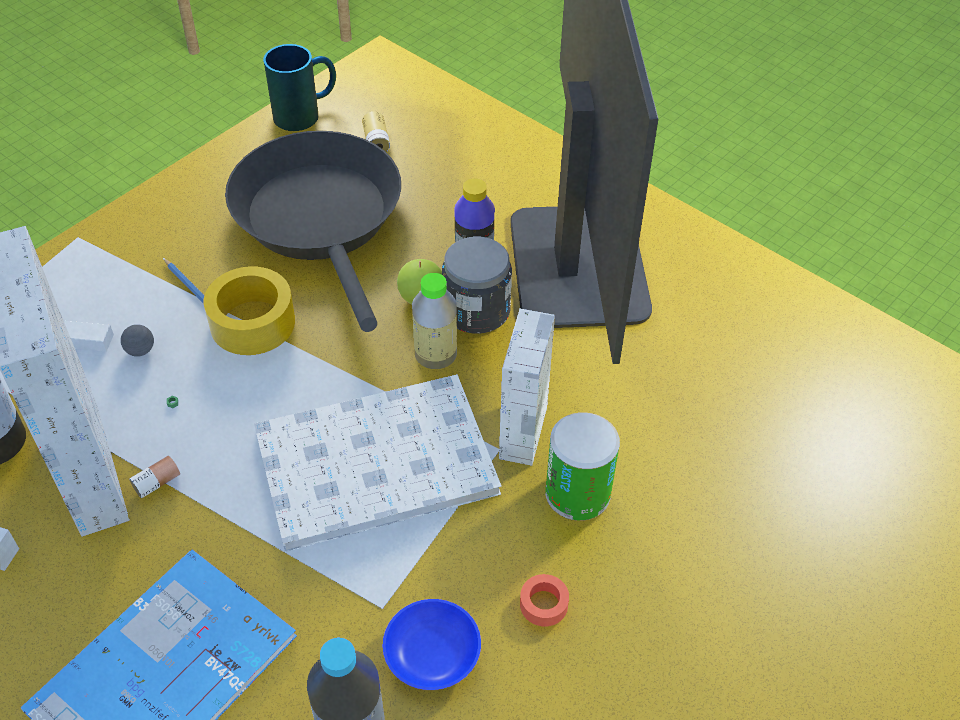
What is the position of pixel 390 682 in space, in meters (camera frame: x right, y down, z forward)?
(-0.090, 0.326, 1.166)

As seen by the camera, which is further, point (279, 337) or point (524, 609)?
point (279, 337)

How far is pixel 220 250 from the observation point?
61.41 inches

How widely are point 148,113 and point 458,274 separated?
1600mm

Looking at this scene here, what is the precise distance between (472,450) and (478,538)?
10.7cm

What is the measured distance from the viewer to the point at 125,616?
1196 mm

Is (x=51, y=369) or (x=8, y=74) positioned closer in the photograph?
(x=51, y=369)

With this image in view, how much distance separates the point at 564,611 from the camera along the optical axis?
1.203 metres

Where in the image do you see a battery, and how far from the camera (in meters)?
[376, 130], 1.673 meters

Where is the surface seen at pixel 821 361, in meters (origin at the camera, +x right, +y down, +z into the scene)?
(0.427, 0.002, 1.443)

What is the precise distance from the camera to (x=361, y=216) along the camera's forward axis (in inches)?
62.95

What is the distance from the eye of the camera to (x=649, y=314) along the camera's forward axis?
4.855 feet

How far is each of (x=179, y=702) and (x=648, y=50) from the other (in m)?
2.210

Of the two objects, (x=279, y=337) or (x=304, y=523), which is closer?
(x=304, y=523)

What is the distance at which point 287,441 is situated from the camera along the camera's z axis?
1334 mm

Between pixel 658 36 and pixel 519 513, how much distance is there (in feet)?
6.457

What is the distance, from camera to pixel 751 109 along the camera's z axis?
9.038 feet

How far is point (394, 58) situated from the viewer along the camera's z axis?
184.0cm
